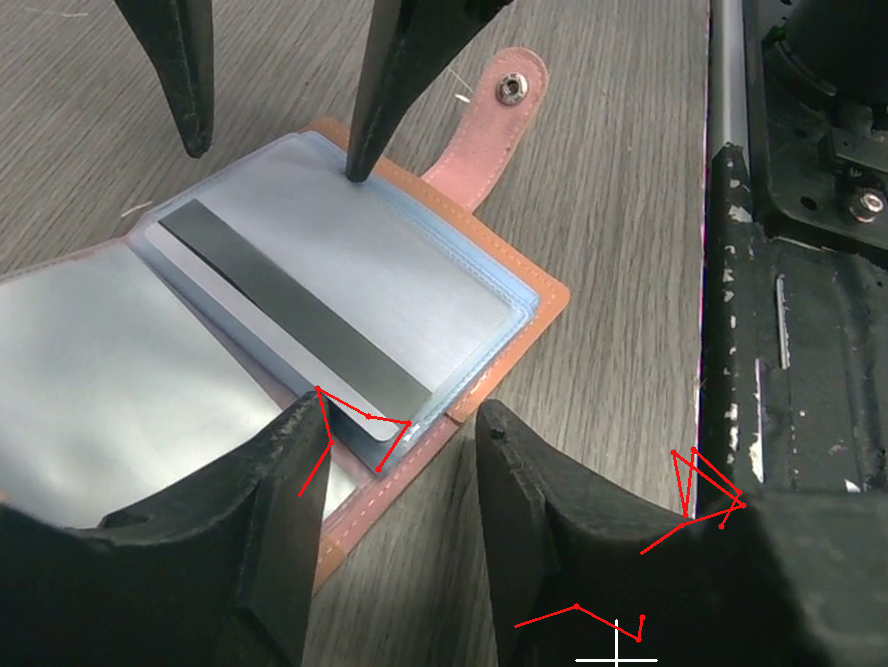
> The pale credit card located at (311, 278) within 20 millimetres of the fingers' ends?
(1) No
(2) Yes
1
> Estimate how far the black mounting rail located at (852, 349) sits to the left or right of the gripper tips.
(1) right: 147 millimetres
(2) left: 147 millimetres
1
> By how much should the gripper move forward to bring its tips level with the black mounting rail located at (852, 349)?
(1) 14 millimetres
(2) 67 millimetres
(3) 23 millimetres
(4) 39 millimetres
4
